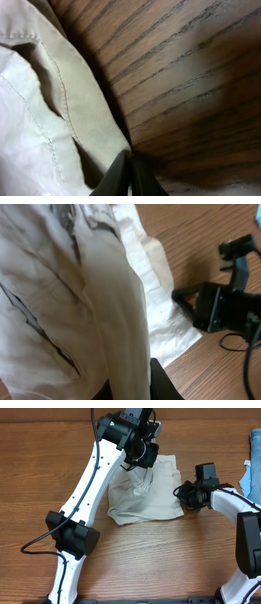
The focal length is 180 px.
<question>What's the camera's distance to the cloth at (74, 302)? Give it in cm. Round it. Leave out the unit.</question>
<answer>29</answer>
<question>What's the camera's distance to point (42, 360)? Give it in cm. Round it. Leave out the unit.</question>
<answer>28</answer>
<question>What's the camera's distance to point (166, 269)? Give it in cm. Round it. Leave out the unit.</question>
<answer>32</answer>
